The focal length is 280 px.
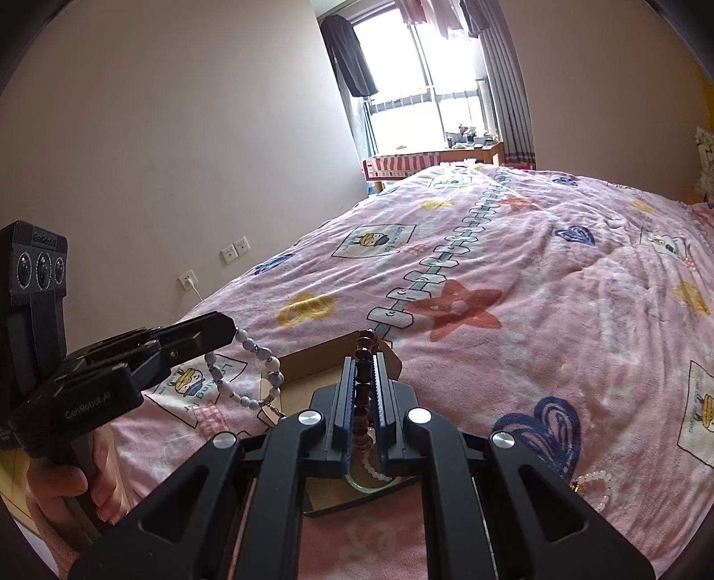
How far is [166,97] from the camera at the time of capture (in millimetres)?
889

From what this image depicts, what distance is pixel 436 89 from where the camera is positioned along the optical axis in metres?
2.059

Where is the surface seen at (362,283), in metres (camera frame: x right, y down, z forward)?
(0.006, -0.021, 0.565)

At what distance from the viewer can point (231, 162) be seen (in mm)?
1326

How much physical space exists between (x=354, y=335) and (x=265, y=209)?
4.700 ft

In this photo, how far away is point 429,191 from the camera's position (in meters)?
0.977

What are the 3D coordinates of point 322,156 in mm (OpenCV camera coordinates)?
(-268, -987, 1781)

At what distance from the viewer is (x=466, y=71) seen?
68.43 inches

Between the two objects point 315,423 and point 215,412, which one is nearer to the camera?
point 315,423

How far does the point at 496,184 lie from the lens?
0.917 m

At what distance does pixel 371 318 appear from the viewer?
47.9 cm

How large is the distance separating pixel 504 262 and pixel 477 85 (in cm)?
226.8

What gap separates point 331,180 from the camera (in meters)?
1.909

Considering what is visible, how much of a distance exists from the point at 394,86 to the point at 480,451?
317.2cm

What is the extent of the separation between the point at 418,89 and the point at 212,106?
203.8 cm

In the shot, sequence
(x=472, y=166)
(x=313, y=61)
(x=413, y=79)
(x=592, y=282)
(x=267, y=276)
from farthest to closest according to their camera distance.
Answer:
(x=413, y=79) > (x=313, y=61) > (x=472, y=166) > (x=267, y=276) > (x=592, y=282)

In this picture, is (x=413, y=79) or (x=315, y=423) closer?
(x=315, y=423)
